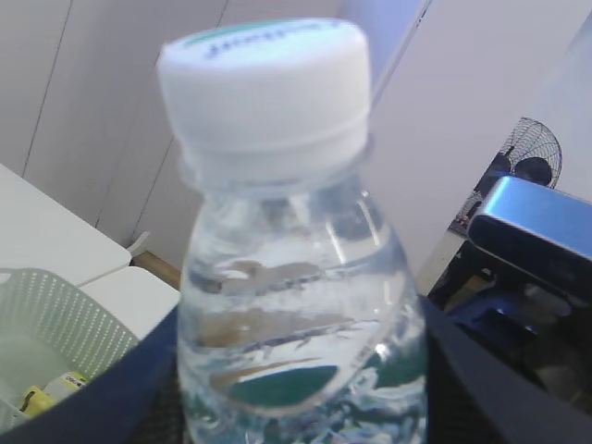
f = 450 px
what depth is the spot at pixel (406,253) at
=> about 61.7 in
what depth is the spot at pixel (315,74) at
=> about 3.1 in
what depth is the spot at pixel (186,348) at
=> about 3.5 in
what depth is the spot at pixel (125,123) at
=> about 60.6 in
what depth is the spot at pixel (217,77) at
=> about 3.1 in
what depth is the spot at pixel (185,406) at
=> about 3.4 in
